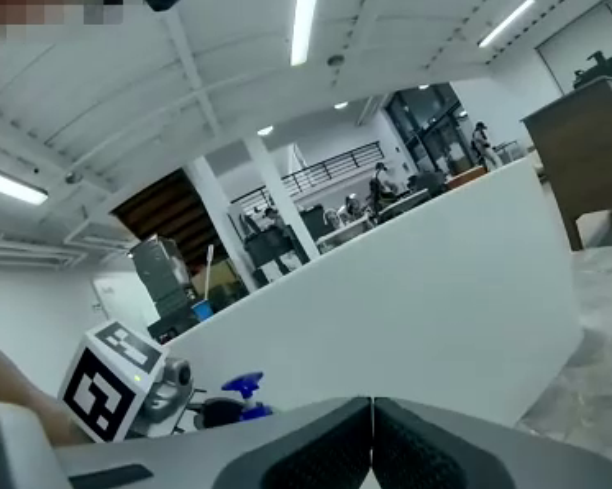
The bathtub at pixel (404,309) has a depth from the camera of 38.0cm.
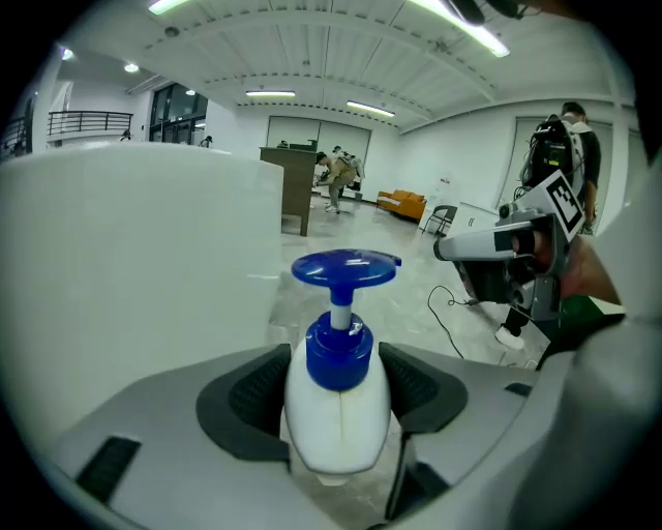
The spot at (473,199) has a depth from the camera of 212.6cm.
